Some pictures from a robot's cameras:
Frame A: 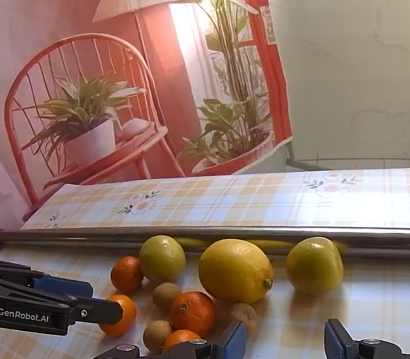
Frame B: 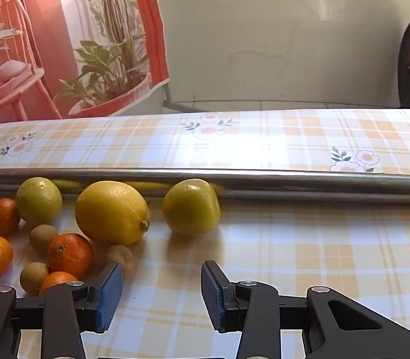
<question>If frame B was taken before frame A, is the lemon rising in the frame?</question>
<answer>No</answer>
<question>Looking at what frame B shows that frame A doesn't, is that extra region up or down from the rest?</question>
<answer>Down</answer>
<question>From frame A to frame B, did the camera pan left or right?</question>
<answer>Right</answer>
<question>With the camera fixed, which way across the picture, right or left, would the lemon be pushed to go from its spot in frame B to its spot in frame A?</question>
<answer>Right</answer>
